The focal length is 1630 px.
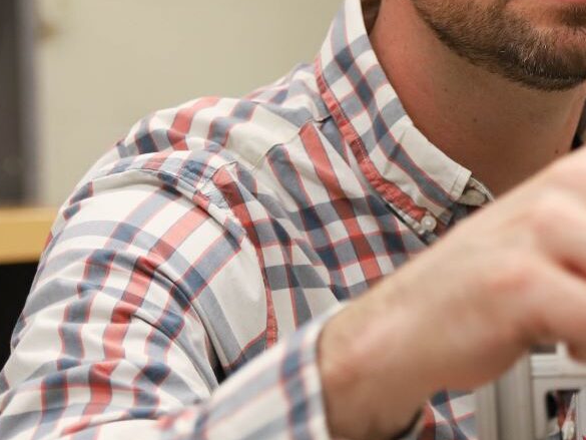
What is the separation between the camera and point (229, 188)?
108 cm

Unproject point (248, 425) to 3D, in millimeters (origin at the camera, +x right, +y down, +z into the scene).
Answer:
(-19, 91, 744)

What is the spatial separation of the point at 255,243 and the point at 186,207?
0.22ft

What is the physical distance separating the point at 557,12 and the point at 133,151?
303 mm

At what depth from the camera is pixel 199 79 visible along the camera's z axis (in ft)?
9.95

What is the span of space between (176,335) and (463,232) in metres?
0.31

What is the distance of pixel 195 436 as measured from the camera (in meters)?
0.76

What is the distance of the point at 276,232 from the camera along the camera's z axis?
3.60 feet

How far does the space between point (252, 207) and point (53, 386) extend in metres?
0.24

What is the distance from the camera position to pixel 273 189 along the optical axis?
1114mm

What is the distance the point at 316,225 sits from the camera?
44.2 inches

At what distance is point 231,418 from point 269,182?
15.2 inches

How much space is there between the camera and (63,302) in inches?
37.0

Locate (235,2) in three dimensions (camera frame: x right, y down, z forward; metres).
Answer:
(-0.11, -0.42, 3.13)

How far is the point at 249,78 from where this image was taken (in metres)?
3.18

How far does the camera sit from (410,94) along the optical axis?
1.22 metres

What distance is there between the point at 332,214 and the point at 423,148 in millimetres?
77

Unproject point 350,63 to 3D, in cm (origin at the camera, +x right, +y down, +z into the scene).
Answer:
(4, -11, 119)
